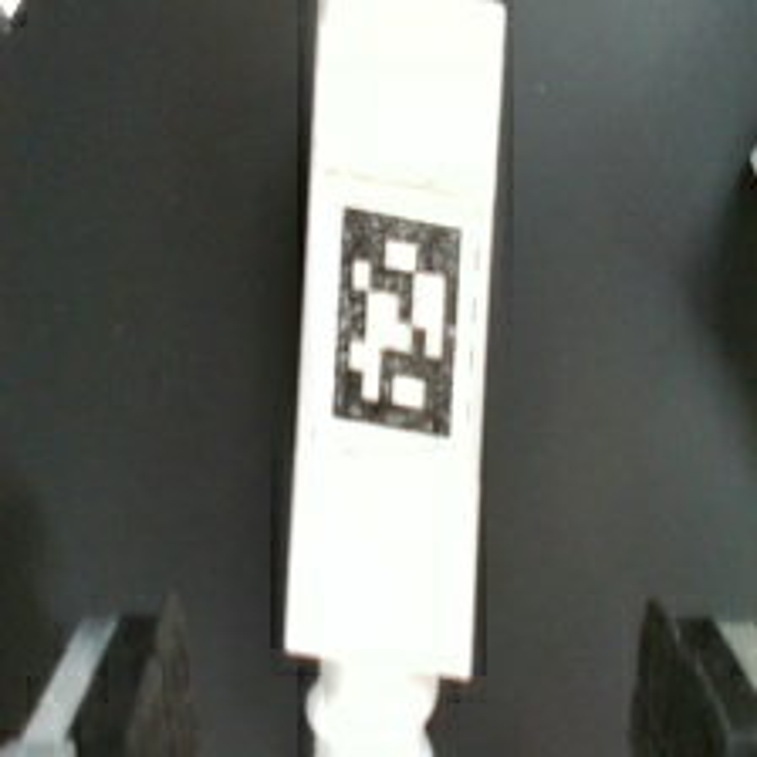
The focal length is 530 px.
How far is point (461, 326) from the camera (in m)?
0.087
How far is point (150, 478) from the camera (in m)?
0.115
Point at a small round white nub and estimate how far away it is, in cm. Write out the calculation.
Pixel: (353, 711)
Edge pixels: (309, 709), (430, 709)
Apparent size = 430 - 309 = 121 px
Real size ≈ 2.2 cm
Depth = focal length * real size / apparent size = 530 * 2.2 / 121 = 9.6 cm
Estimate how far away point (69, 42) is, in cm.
11.4
